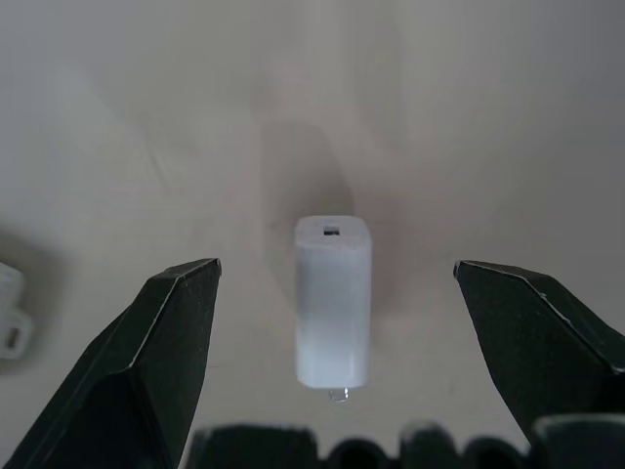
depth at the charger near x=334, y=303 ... 11.5 cm
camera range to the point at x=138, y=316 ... 6.7 cm
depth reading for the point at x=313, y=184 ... 14.4 cm
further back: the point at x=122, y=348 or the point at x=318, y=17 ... the point at x=318, y=17
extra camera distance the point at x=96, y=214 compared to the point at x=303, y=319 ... 2.6 cm
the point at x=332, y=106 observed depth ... 13.7 cm
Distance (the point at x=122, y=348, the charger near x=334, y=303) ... 6.5 cm
